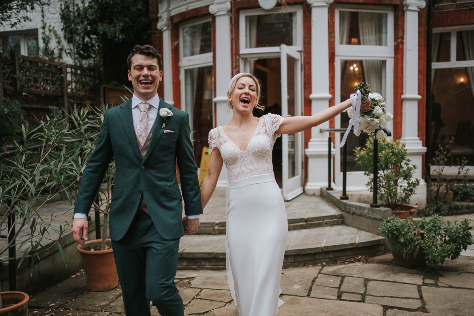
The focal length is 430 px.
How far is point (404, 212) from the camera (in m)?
5.855
